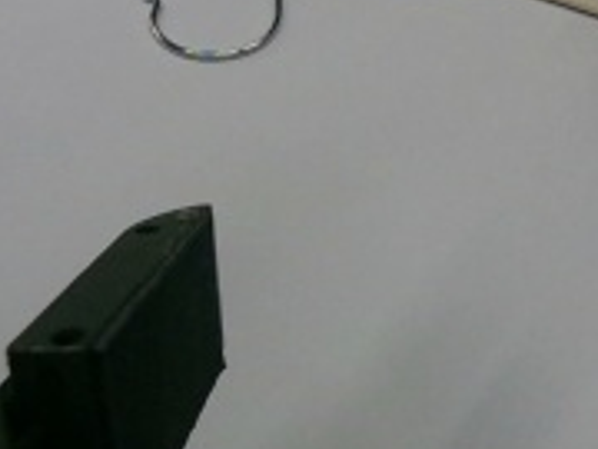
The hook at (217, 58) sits 10.2 inches from the camera.
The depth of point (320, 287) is 8.0 inches.
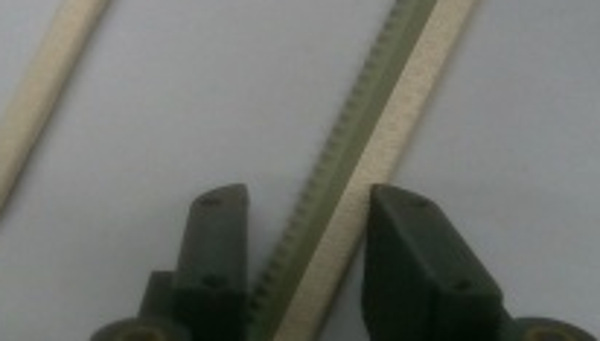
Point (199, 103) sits 3.6 inches from the camera.
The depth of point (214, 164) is 3.6 inches.
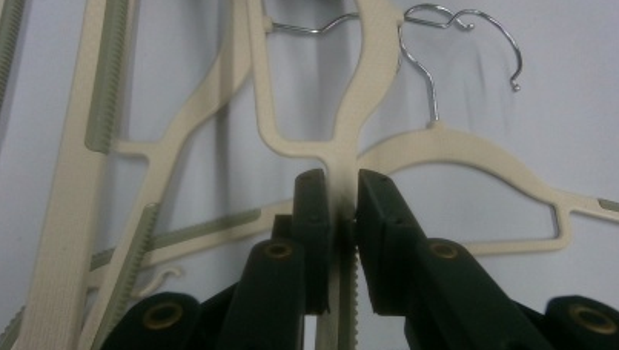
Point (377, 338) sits 6.4 inches from the camera.
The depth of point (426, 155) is 7.3 inches.
